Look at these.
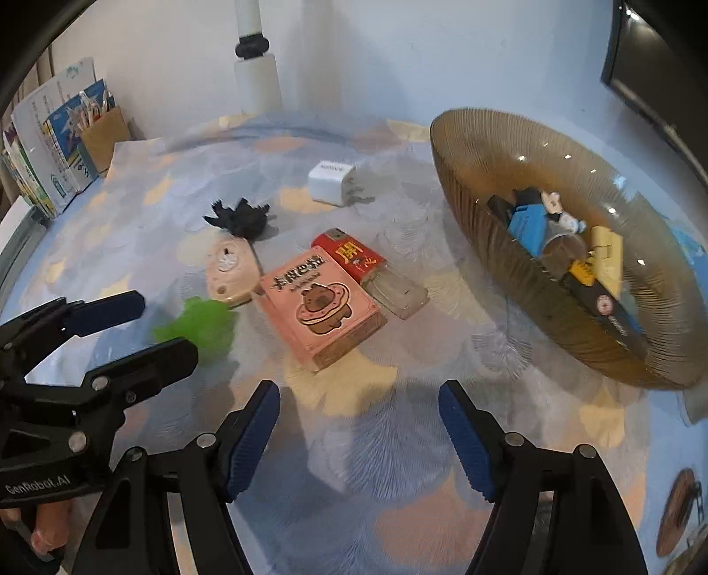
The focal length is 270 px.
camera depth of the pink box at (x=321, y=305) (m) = 0.127
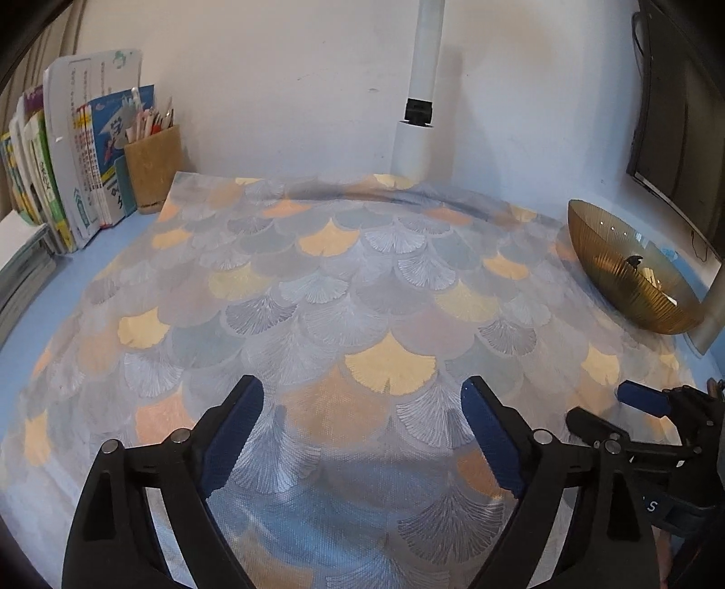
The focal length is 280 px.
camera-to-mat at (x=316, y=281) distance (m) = 0.220
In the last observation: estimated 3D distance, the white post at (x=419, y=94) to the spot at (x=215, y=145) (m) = 0.314
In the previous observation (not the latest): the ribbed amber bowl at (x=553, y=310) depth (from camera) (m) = 0.085
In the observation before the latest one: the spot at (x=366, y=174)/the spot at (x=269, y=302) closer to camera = spot at (x=269, y=302)
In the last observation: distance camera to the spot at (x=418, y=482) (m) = 0.114
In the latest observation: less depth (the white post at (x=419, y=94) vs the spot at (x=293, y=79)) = white post at (x=419, y=94)
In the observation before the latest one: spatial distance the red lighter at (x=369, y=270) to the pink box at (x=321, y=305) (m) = 0.038
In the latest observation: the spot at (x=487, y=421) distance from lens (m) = 0.078
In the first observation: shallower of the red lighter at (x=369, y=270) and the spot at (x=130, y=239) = red lighter at (x=369, y=270)
